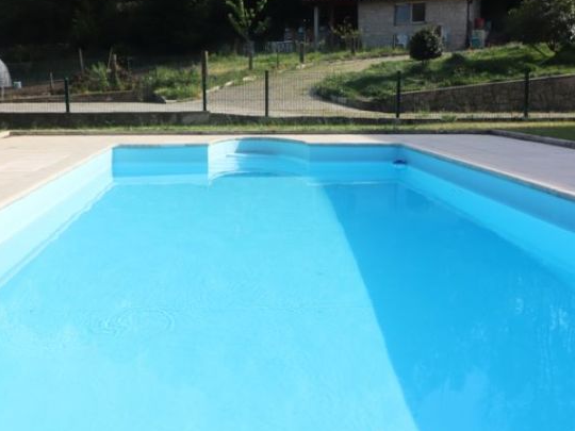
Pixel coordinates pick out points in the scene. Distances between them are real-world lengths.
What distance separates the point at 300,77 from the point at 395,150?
11.7 metres

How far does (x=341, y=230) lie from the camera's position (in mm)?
7437

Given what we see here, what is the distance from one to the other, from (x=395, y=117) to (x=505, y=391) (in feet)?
42.4

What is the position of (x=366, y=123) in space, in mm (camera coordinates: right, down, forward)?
(1835, -2188, 16337)

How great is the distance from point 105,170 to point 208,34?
89.7 ft

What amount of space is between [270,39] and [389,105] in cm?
2053

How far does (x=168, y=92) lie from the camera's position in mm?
20589

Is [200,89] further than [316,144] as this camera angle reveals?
Yes

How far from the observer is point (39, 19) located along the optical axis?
42.1 m

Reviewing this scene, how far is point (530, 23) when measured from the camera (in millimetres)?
20566

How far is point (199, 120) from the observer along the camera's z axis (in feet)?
53.9

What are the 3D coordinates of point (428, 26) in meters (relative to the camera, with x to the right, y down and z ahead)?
(6.15, -8.39, 30.39)

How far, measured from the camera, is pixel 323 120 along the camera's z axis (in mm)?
16464

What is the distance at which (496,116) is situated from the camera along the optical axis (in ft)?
58.3

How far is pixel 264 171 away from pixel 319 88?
31.0 ft

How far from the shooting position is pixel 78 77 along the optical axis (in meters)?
24.6

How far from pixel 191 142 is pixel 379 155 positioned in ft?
11.4

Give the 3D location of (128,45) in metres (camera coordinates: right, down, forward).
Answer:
(-9.01, -9.65, 38.34)

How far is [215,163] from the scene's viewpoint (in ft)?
41.1
